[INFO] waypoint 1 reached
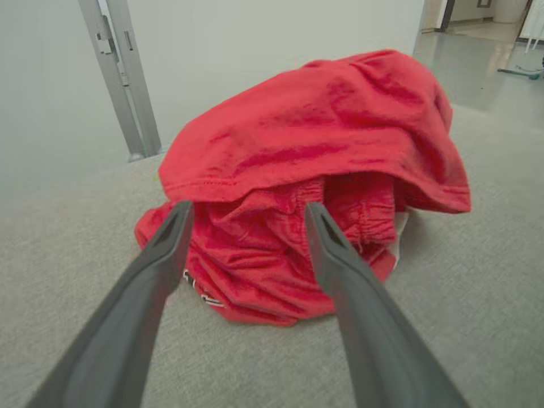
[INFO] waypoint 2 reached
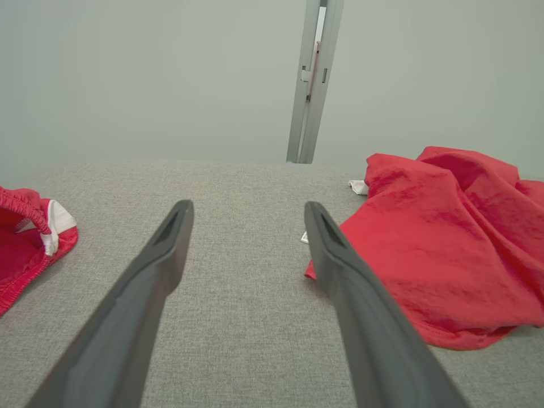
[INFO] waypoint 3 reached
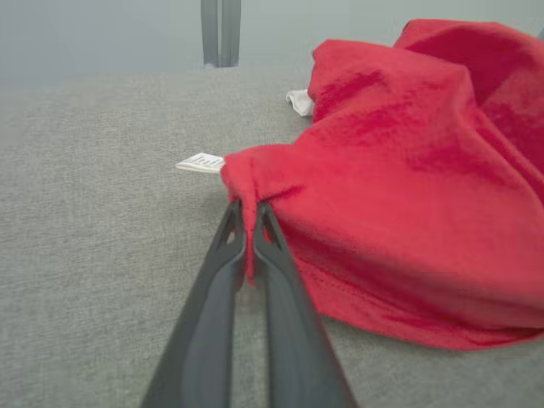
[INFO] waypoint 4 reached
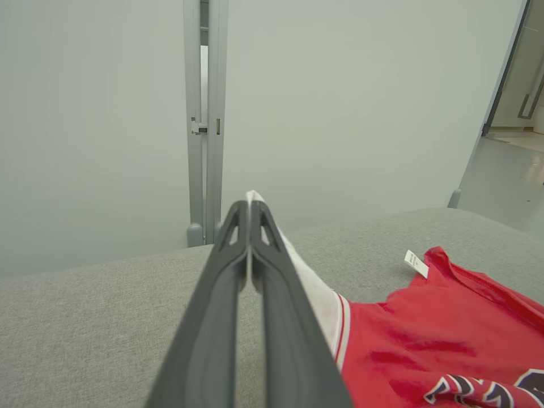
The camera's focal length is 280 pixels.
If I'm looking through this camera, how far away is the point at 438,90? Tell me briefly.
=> 854 millimetres from the camera.
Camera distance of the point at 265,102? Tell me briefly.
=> 623 millimetres from the camera.
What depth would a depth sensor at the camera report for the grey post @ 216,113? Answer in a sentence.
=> I'd say 585 millimetres.
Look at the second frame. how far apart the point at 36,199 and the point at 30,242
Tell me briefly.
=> Just about 44 millimetres.
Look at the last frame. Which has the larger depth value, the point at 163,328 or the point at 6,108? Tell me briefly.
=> Looks like the point at 6,108.
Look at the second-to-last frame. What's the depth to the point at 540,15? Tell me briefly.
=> 790 millimetres from the camera.
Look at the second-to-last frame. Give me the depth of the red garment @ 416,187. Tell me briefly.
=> 155 millimetres or so.
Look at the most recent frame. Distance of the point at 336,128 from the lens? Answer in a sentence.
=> It's roughly 744 millimetres from the lens.
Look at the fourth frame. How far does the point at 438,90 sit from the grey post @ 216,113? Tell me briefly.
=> 679 millimetres
